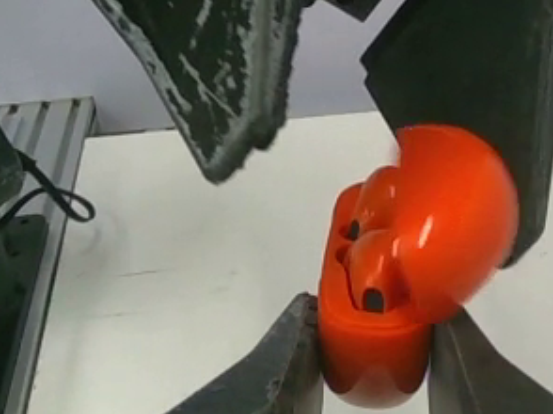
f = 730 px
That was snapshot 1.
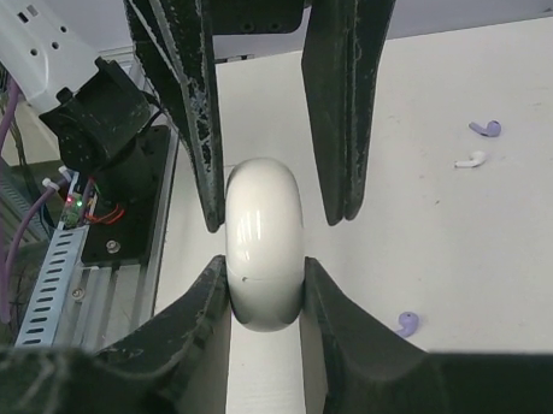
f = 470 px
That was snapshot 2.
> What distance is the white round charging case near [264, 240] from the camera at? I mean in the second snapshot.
11.7 cm
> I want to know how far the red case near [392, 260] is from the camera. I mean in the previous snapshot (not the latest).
11.9 cm
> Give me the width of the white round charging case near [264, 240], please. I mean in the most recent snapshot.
2.0 cm
